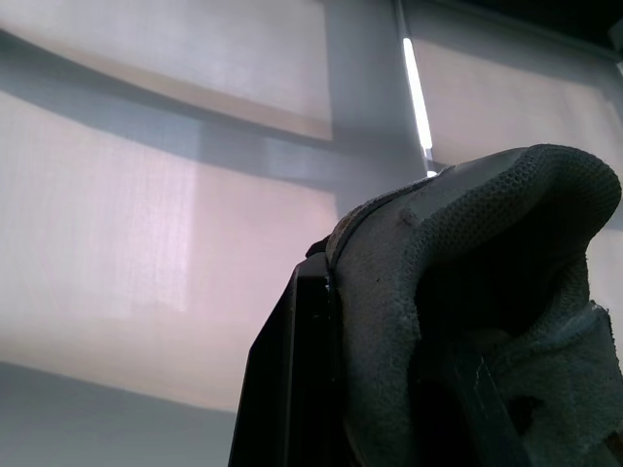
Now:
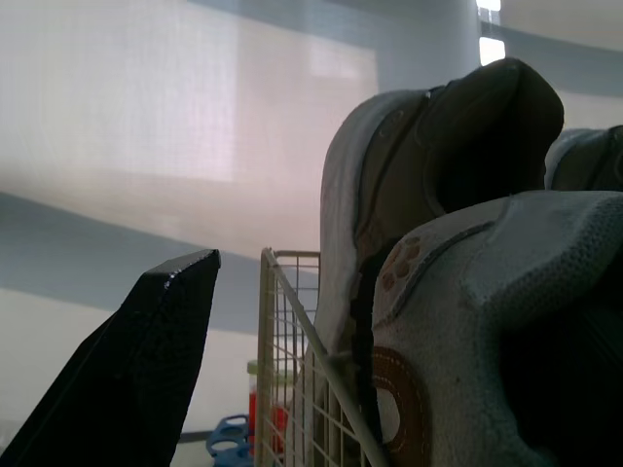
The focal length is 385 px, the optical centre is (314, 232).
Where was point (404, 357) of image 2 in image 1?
on the gripper
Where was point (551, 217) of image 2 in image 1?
on the gripper
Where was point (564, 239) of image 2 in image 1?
on the gripper
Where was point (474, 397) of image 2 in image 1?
on the gripper
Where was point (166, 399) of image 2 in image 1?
on the gripper
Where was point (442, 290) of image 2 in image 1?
on the gripper
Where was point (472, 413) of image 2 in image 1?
on the gripper
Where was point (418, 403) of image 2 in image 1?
on the gripper
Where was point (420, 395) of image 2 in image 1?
on the gripper
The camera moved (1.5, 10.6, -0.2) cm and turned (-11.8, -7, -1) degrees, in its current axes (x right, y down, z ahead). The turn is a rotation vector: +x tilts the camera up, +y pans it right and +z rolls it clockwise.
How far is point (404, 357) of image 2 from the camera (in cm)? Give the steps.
Same point in image 1: it moves with the camera, so can't triangulate
Estimated depth: about 8.2 cm
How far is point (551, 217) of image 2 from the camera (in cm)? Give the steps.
Same point in image 1: it moves with the camera, so can't triangulate
Estimated depth: about 7.2 cm
